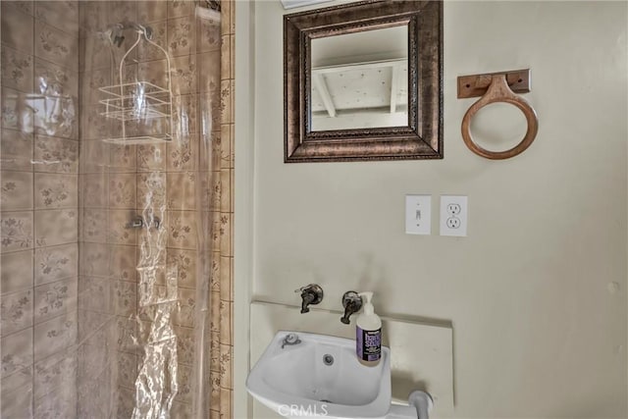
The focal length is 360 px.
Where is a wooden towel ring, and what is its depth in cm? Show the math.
Pixel: (500, 96)
Edges: (496, 159), (505, 76)
Span in the image = sqrt((505 - 496)^2 + (159 - 76)^2) = 83 px
True span ≈ 24.8 cm
Distance from the camera = focal length * true span / span in the image = 360 * 24.8 / 83 = 107.6 cm
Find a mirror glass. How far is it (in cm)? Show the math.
Pixel: (360, 79)
Edges: (312, 130), (407, 26)
Span in the image = sqrt((407 - 312)^2 + (130 - 26)^2) = 141 px
True span ≈ 47.3 cm
Distance from the camera = focal length * true span / span in the image = 360 * 47.3 / 141 = 120.8 cm
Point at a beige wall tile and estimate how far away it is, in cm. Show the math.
Pixel: (56, 46)
Edges: (34, 27), (78, 64)
Span in the image = sqrt((78 - 34)^2 + (64 - 27)^2) = 57 px
True span ≈ 19.3 cm
Distance from the camera = focal length * true span / span in the image = 360 * 19.3 / 57 = 121.9 cm
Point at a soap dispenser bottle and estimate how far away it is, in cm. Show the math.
Pixel: (368, 333)
Edges: (367, 291), (369, 366)
Span in the image = sqrt((369 - 367)^2 + (366 - 291)^2) = 75 px
True span ≈ 22.3 cm
Distance from the camera = focal length * true span / span in the image = 360 * 22.3 / 75 = 107.0 cm
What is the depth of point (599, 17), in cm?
102.5
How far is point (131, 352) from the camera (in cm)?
121.4
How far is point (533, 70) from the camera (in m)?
1.070
